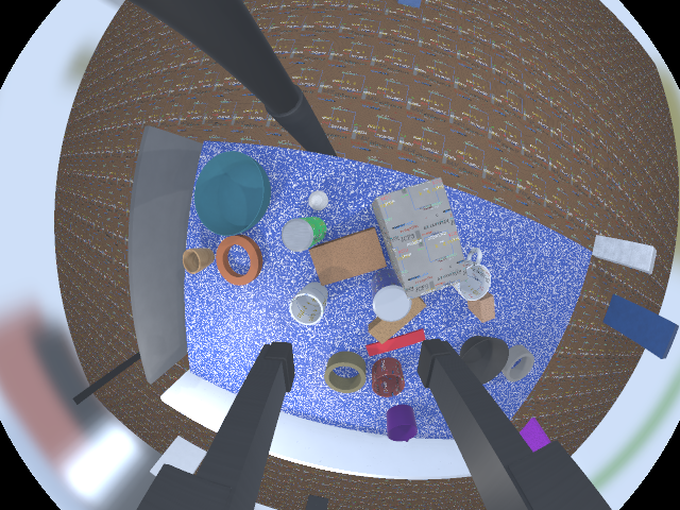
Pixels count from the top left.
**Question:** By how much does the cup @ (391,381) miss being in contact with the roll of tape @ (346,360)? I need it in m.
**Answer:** 0.015 meters

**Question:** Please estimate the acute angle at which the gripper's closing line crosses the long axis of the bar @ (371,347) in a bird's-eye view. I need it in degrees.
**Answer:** 20 degrees

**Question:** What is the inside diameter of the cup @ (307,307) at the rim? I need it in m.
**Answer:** 0.058 meters

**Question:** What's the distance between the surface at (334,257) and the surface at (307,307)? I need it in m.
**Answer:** 0.133 meters

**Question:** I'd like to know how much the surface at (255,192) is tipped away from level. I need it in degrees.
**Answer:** 0 degrees

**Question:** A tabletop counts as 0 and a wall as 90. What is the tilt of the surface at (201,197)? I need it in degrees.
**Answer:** 84 degrees

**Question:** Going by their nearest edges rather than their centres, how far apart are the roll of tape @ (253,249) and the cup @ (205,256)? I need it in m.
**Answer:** 0.017 meters

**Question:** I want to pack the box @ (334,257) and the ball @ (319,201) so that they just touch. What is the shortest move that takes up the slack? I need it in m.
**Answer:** 0.065 meters

